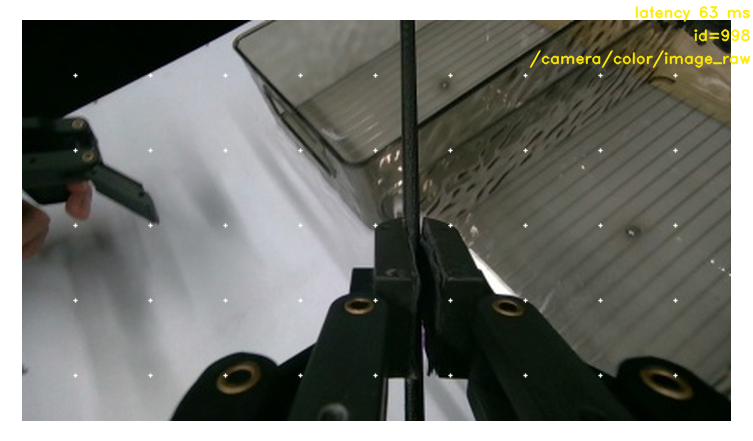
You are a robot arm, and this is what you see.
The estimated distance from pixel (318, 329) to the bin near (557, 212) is 16.9 centimeters.
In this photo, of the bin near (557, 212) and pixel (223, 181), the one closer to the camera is the bin near (557, 212).
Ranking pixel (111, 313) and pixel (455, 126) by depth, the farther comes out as pixel (111, 313).
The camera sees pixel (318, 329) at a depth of 22.2 centimeters.
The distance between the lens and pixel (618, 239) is 22.0 centimeters.
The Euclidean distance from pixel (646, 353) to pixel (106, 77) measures 54.5 centimeters.
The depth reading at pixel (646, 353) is 18.8 centimeters.
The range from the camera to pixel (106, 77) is 40.5 centimeters.
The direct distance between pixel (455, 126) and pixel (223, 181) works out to 19.2 centimeters.
